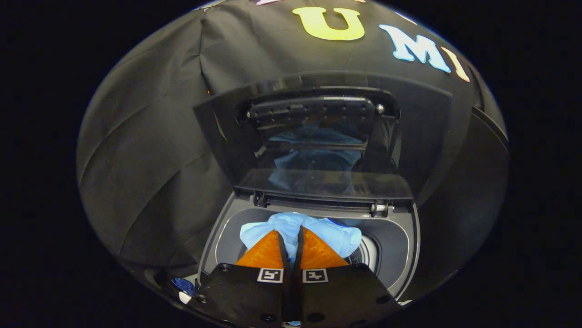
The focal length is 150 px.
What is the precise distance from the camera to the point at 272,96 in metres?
0.159

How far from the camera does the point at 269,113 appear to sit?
17.6 centimetres

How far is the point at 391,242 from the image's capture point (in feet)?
0.670

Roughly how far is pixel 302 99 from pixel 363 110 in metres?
0.073

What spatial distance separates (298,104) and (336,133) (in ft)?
0.212

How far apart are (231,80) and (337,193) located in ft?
2.178

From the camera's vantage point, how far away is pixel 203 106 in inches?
6.79

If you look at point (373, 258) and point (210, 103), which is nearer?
point (210, 103)

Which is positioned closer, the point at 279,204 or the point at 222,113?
the point at 222,113

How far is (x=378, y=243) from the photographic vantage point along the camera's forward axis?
234 millimetres

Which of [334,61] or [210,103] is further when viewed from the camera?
[334,61]

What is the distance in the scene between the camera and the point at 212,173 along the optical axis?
624 millimetres

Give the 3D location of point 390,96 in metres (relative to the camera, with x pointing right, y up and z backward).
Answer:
(0.109, 0.097, -0.126)

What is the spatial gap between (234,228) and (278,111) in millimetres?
261

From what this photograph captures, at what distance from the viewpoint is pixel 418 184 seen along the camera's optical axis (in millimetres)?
181

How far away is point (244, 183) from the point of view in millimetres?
285

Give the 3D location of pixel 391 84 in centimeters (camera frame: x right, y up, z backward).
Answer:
(10.7, 10.9, -11.3)
